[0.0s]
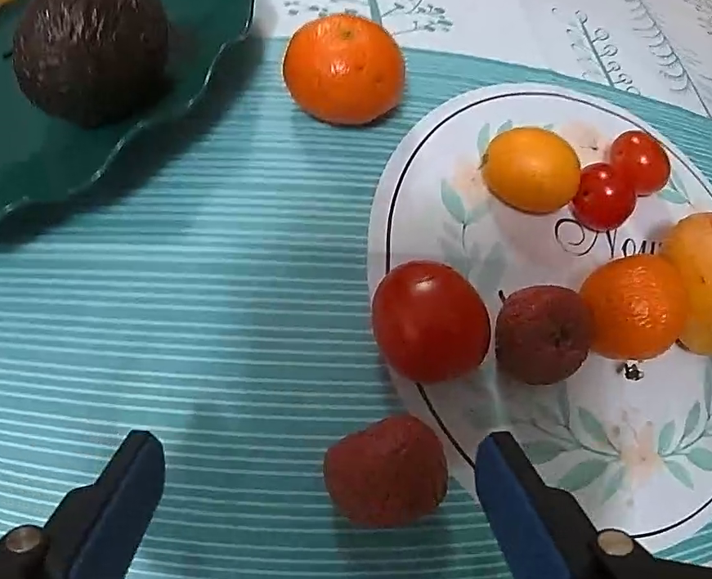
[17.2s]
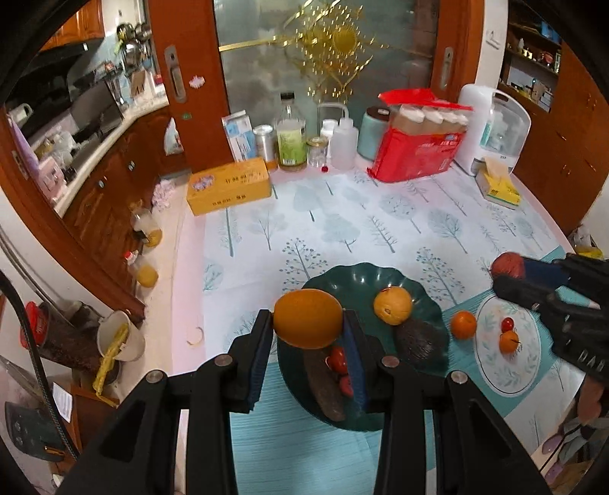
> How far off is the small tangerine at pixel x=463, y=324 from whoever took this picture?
27.7 cm.
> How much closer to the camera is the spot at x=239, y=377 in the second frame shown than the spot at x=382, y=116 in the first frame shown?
12.1 cm.
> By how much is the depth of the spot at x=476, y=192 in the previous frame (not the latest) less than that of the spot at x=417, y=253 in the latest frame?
20.9 cm.
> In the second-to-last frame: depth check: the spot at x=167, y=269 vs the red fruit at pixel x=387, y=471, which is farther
The spot at x=167, y=269.
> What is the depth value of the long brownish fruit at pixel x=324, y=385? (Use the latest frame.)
24.1 cm.
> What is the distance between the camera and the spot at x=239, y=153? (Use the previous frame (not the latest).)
17.9 cm.
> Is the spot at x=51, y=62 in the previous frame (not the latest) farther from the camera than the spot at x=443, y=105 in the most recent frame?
No.
